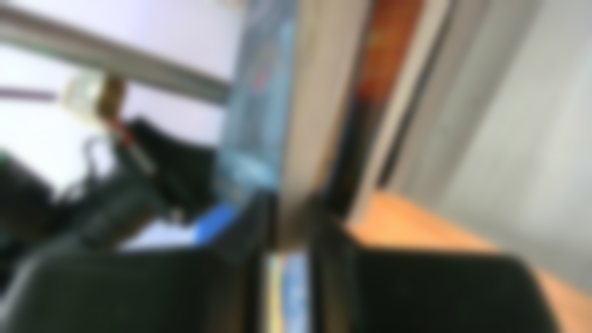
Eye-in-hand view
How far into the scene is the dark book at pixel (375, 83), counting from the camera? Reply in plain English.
Close to 14.4 cm.
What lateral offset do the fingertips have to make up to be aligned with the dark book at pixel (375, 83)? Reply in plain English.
Just about 4.1 cm right.
